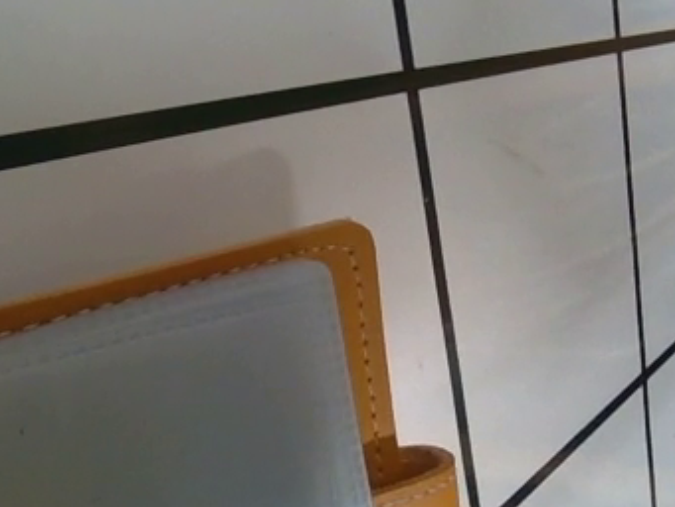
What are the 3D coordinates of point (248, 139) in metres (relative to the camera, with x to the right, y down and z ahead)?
(-0.014, -0.017, 0.124)

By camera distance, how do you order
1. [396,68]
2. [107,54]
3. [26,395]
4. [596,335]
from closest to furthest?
[26,395]
[107,54]
[396,68]
[596,335]

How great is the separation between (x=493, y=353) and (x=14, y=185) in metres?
0.114

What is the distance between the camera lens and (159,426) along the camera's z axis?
9.0 cm

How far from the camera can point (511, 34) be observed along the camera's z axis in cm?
18.2

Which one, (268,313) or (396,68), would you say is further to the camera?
(396,68)

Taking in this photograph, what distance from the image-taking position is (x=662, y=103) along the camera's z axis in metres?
0.251

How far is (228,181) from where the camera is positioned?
4.75 inches

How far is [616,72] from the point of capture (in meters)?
0.225

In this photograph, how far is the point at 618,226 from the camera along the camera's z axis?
22.8cm

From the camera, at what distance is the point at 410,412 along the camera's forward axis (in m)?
0.154

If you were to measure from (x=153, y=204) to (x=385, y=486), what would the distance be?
5.2 cm

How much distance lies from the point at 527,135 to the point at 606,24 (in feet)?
0.180

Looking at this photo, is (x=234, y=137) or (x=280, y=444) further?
(x=234, y=137)

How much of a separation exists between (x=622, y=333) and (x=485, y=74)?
0.098 meters

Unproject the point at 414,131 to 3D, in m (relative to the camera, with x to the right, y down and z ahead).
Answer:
(0.015, -0.023, 0.155)

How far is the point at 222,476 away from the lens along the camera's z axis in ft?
0.311

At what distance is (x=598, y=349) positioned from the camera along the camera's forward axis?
218mm

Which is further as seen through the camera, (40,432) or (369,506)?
(369,506)

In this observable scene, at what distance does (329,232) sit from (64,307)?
0.127 ft

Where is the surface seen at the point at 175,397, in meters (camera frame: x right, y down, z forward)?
(-0.019, 0.017, 0.091)

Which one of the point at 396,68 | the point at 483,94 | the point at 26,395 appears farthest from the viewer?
the point at 483,94

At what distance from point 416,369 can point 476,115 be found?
0.186ft
